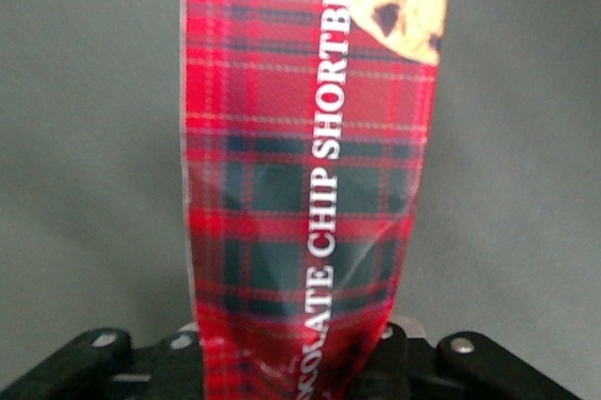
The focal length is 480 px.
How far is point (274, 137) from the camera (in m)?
0.079
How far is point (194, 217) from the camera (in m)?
0.083
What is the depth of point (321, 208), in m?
0.082
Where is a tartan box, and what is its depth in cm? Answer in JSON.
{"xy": [301, 220], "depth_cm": 8.2}
